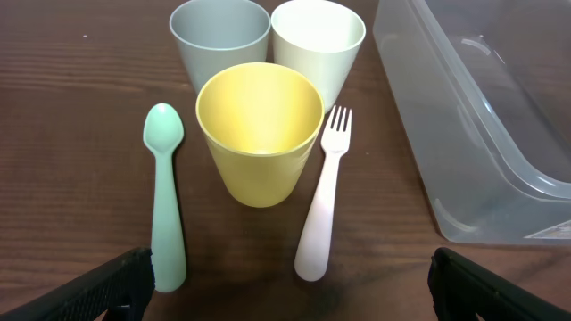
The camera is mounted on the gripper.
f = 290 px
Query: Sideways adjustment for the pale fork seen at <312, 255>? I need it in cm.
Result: right 1.8 cm
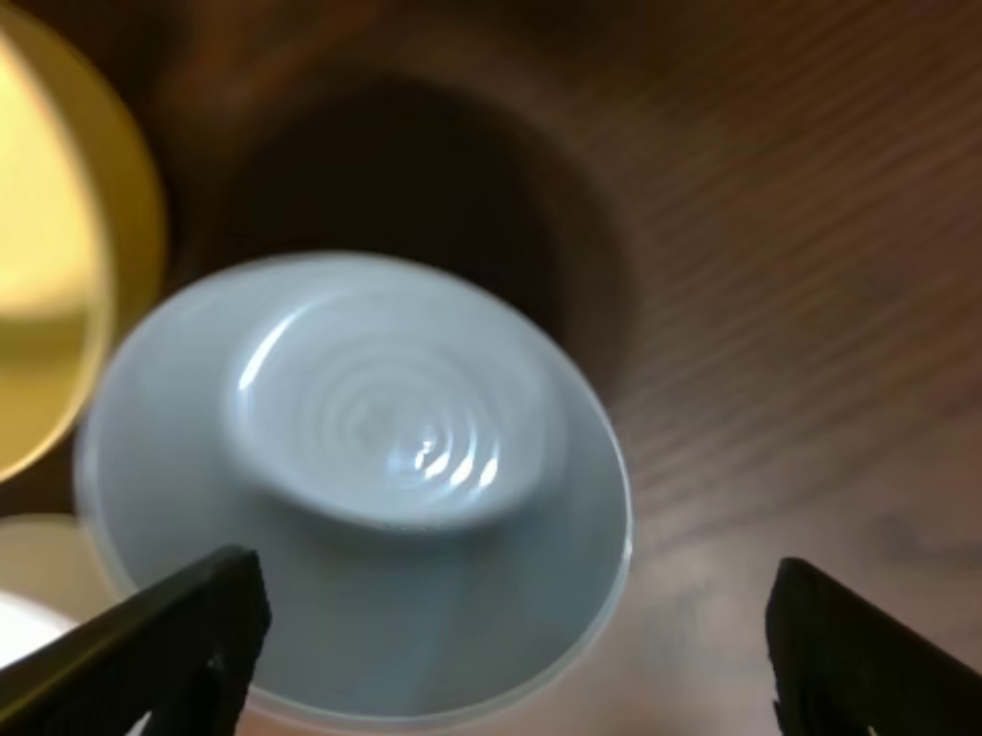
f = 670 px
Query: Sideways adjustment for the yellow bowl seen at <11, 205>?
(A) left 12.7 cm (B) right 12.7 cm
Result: A
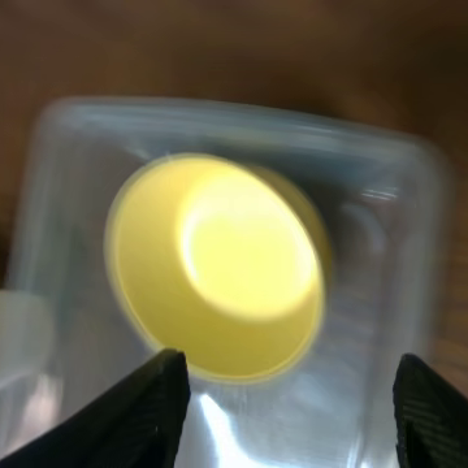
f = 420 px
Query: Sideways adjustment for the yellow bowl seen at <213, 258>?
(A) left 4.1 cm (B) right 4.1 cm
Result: A
